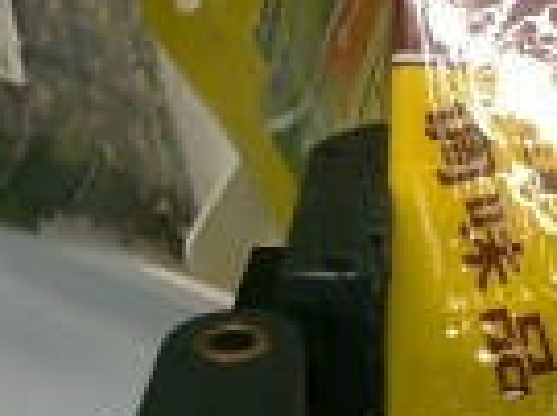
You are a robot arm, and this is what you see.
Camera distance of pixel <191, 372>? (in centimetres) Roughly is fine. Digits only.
7
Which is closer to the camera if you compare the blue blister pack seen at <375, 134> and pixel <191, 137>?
not in frame
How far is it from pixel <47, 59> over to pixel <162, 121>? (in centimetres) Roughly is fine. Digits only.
5
